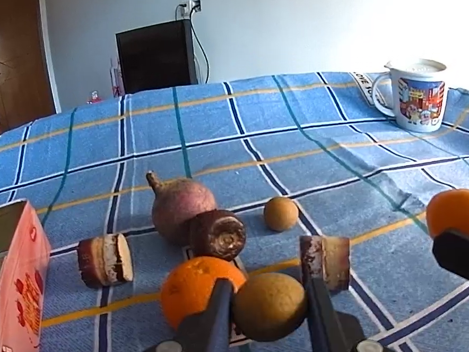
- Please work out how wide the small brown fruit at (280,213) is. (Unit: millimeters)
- 26 millimeters.
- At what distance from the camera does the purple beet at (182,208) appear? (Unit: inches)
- 8.4 inches.
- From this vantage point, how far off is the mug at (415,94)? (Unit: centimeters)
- 40.1 centimeters.
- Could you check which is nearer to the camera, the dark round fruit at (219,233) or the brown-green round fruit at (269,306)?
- The brown-green round fruit.
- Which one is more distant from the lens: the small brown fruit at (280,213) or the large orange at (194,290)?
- The small brown fruit.
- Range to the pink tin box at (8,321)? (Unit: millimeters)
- 124 millimeters.
